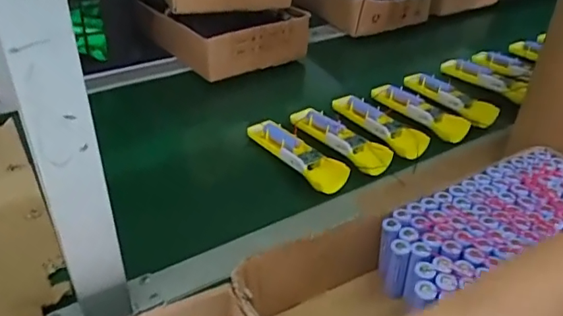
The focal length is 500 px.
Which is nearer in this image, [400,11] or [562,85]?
[562,85]

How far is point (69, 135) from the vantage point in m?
0.328

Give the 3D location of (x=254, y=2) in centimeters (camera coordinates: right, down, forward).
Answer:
(-4.3, -24.4, 78.0)

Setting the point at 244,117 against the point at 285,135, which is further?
the point at 244,117

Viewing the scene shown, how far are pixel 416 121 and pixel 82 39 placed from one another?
51.5cm

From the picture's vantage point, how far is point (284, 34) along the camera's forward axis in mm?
805

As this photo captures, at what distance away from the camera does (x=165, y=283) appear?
482 millimetres

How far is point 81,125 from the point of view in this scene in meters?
0.328

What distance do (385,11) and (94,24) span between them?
500mm

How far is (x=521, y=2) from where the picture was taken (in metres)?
1.069

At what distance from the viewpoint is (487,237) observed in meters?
0.464

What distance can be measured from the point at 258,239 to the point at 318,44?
1.676 ft

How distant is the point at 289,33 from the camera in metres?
0.816

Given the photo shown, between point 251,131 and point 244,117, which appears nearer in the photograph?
point 251,131

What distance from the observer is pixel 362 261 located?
50.1cm

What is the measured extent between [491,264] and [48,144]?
0.372 metres

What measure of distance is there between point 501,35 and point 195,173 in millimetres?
715

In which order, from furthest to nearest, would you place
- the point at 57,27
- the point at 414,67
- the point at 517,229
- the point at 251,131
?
the point at 414,67, the point at 251,131, the point at 517,229, the point at 57,27

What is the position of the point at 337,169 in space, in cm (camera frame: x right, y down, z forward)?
(6.9, 1.4, 61.8)

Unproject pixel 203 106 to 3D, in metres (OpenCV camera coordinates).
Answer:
(-0.128, -0.084, 0.814)

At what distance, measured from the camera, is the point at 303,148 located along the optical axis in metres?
0.637

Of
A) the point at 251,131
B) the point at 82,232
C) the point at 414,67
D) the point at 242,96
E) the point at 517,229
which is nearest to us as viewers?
the point at 82,232

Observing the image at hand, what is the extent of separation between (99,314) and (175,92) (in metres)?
0.426
